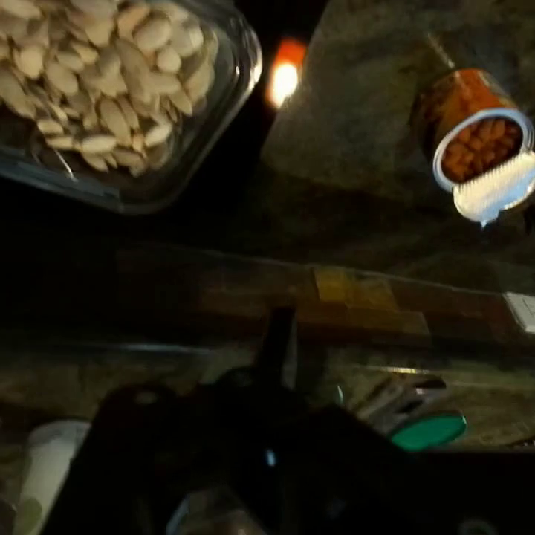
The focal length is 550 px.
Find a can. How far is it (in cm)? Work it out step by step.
Location: (463, 108)
Endpoints: (422, 146), (512, 99)
Span in pixels = sqrt((512 - 422)^2 + (146 - 99)^2) = 102 px
Actual span ≈ 7.5 cm
Distance = focal length * actual span / span in pixels = 550 * 7.5 / 102 = 40.4 cm
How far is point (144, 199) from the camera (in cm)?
31.8
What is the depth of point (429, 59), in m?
0.42
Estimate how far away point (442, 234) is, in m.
0.61
